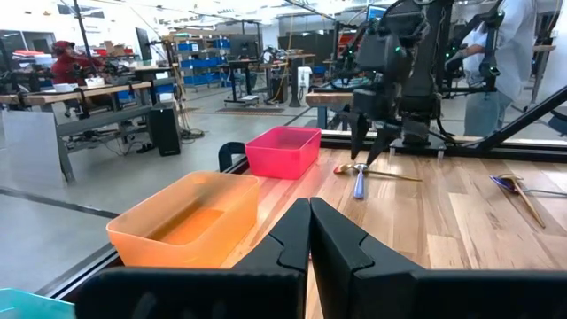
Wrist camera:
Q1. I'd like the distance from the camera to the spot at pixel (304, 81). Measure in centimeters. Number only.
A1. 504.5

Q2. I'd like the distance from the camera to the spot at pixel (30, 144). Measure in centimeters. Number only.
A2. 288.0

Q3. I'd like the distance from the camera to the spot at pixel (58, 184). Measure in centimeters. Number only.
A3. 290.1

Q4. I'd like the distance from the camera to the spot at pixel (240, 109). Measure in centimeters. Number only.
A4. 570.3

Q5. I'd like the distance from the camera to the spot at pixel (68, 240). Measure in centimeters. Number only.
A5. 202.8

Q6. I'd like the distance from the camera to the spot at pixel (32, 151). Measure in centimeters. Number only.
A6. 289.5

